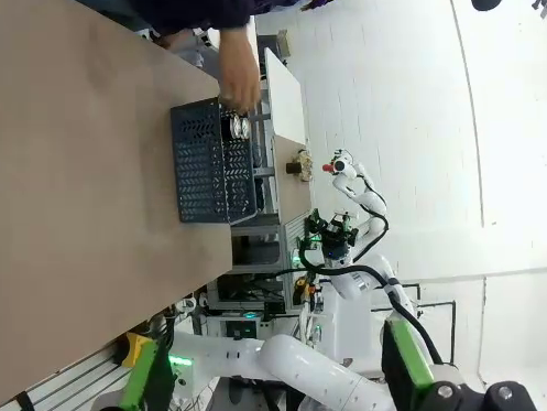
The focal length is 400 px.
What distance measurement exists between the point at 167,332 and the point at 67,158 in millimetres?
630

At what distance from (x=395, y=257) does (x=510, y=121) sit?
2.068 m

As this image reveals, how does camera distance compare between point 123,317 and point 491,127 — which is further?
point 491,127

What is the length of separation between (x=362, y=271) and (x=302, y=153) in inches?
85.38

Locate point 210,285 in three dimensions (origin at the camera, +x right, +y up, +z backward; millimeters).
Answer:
(-508, -647, -3140)

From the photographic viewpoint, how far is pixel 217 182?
3.005 feet

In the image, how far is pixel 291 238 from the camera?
9.242 ft

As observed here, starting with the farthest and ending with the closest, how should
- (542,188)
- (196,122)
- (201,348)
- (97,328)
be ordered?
(542,188), (201,348), (196,122), (97,328)

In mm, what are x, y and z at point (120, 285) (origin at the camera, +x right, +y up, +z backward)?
(-279, -144, -678)

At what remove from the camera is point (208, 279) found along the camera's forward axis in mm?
1057

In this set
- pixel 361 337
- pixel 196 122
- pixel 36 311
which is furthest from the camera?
pixel 361 337

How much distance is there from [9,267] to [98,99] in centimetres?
34.1

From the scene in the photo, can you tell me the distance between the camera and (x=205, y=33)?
1.156 meters

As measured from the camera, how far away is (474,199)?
408.4 centimetres

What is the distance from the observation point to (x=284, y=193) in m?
2.784

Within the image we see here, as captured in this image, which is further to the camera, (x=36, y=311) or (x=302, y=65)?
(x=302, y=65)

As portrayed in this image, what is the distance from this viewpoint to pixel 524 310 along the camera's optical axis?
3.939m

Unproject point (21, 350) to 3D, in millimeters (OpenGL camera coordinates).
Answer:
(-340, -191, -436)

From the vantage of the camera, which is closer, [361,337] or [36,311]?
[36,311]

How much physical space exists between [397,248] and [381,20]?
2.682m

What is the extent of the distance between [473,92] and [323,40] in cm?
185.4

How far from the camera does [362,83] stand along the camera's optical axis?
14.361 feet

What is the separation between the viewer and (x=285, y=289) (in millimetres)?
2681
